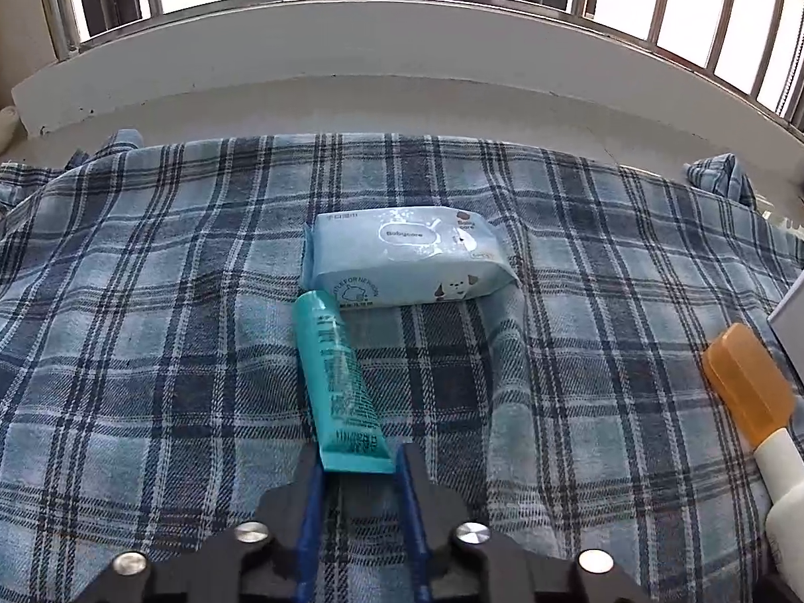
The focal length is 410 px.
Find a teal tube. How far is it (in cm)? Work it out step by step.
Pixel: (351, 441)
Edges: (308, 396), (362, 378)
Apparent span = sqrt((362 - 308)^2 + (396 - 378)^2) = 57 px
True span ≈ 1.8 cm
Depth = focal length * true span / apparent span = 410 * 1.8 / 57 = 12.9 cm
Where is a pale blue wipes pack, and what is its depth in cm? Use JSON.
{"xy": [385, 256], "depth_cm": 15.2}
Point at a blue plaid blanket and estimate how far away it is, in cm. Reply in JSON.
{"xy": [75, 397], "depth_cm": 13.8}
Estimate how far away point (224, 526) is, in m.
0.115
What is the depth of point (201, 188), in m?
0.219
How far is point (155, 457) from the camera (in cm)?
12.8
